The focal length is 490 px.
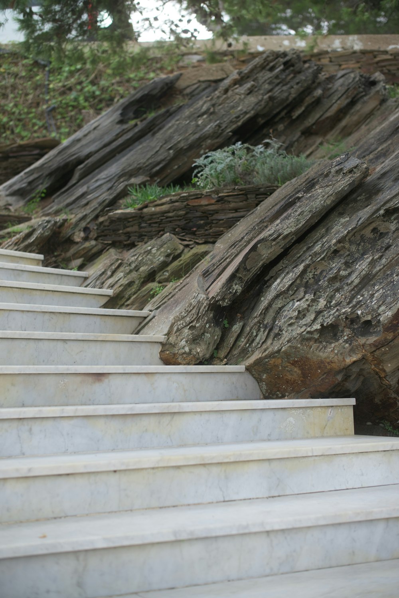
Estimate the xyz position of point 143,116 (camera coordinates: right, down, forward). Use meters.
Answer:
(-0.80, -2.63, 7.04)

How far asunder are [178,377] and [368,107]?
5.65 meters

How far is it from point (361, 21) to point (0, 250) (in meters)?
7.91

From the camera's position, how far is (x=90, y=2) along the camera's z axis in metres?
5.79

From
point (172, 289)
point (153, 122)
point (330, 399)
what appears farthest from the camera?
point (153, 122)

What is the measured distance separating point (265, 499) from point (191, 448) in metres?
0.41

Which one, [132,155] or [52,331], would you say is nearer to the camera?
[52,331]

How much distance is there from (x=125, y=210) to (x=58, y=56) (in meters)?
2.94

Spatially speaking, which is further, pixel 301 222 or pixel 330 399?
pixel 301 222

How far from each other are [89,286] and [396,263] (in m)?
2.77

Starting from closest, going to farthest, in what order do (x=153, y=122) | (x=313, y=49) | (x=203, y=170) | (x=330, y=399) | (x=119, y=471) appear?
(x=119, y=471), (x=330, y=399), (x=203, y=170), (x=153, y=122), (x=313, y=49)

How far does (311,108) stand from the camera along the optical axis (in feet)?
22.4

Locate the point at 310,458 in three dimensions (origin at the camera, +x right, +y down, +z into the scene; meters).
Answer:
(0.45, 0.65, 2.00)

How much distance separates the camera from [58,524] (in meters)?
1.57

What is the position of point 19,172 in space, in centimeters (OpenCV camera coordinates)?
(-281, -197, 759)

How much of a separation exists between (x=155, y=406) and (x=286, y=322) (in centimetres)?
106

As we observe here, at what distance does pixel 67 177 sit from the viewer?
6809mm

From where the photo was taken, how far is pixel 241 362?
3.01 meters

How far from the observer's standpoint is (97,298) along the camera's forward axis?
13.7ft

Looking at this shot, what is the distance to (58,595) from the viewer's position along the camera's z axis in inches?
54.4

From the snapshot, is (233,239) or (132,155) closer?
(233,239)

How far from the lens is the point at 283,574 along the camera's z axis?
5.20 ft

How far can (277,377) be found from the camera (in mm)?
2906
